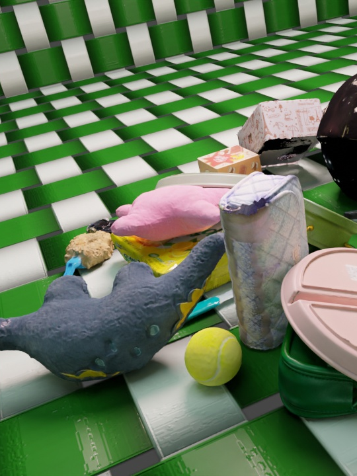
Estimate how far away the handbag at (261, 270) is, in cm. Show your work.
Edges: (255, 172), (277, 347)
True span ≈ 21.5 cm
Span in the image = √((277 - 255)² + (347 - 172)²) = 176 px
Focal length ≈ 610 px
Distance = focal length · true span / span in the image = 610 · 21.5 / 176 = 74.5 cm
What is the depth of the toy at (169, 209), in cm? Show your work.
Edges: (116, 213), (220, 213)
True span ≈ 15.5 cm
Span in the image = 220 - 116 = 104 px
Distance = focal length · true span / span in the image = 610 · 15.5 / 104 = 90.9 cm
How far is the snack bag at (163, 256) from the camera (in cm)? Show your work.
Edges: (123, 258), (225, 253)
True span ≈ 15.7 cm
Span in the image = √((225 - 123)² + (258 - 253)²) = 102 px
Distance = focal length · true span / span in the image = 610 · 15.7 / 102 = 93.9 cm
